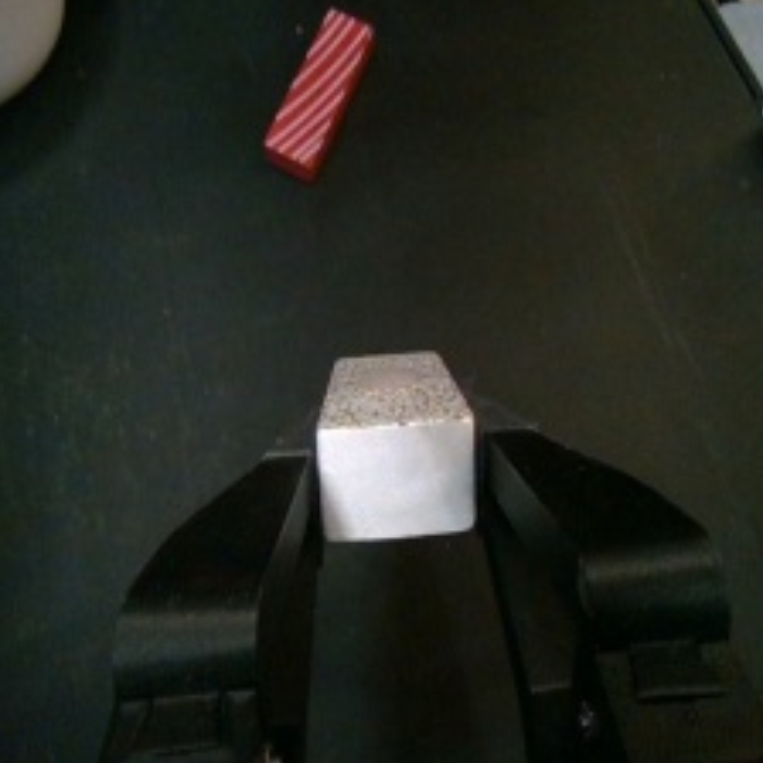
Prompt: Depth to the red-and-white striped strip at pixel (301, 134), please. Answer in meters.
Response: approx. 0.268 meters

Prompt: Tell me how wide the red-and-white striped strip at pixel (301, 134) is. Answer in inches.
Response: approx. 1.2 inches

